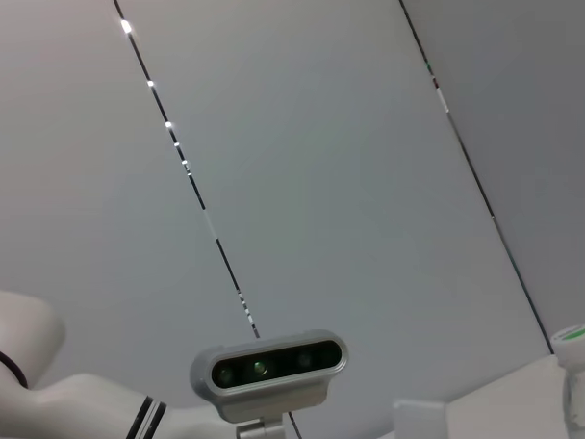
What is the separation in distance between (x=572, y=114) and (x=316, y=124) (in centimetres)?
34.9

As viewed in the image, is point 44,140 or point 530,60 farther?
point 44,140

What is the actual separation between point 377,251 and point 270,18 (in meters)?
0.381

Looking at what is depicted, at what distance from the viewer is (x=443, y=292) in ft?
2.884

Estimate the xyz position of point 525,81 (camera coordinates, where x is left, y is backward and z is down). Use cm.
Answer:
(-28.3, -71.4, -16.8)

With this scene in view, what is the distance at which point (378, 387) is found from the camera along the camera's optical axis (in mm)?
859

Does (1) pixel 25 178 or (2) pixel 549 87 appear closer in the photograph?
(2) pixel 549 87

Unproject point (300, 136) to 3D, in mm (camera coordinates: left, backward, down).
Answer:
(-12, -865, -124)

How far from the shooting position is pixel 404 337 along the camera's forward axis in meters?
0.868

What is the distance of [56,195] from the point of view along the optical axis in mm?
807

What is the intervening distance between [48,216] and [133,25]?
0.968ft

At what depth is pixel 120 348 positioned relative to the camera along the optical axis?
31.73 inches

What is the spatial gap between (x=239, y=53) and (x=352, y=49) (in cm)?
17.1

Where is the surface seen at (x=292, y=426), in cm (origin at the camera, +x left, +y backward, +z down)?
(-0.1, -84.9, 30.1)

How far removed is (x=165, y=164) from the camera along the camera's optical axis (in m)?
0.830

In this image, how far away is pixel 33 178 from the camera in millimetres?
804

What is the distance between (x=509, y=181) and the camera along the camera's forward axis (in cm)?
82.8

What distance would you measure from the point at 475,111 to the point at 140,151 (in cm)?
48.0

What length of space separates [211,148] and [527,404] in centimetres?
54.7

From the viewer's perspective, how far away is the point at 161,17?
2.784ft
